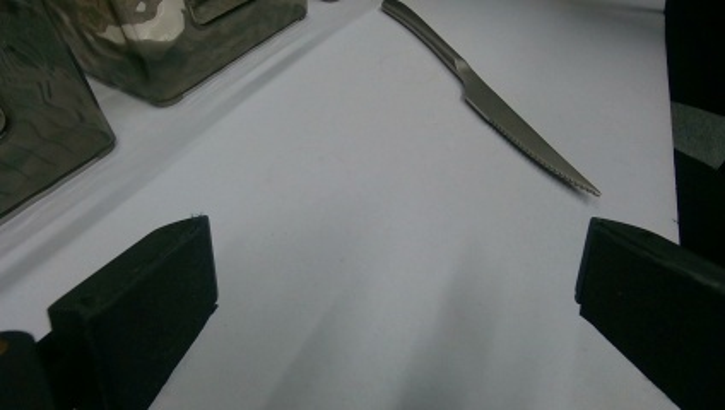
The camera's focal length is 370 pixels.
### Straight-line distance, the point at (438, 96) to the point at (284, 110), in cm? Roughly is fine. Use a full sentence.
A straight line from the point at (438, 96) to the point at (284, 110) would be 10 centimetres long.

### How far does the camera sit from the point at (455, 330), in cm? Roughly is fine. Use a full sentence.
The camera is separated from the point at (455, 330) by 14 centimetres.

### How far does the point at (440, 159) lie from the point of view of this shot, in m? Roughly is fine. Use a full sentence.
From the lens, the point at (440, 159) is about 0.20 metres away.

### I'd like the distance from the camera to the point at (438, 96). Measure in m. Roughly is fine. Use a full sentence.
The distance from the camera to the point at (438, 96) is 0.24 metres.

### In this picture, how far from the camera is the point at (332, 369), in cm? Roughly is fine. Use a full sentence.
Seen from the camera, the point at (332, 369) lies at a depth of 13 centimetres.

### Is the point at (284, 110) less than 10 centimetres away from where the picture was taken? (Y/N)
N

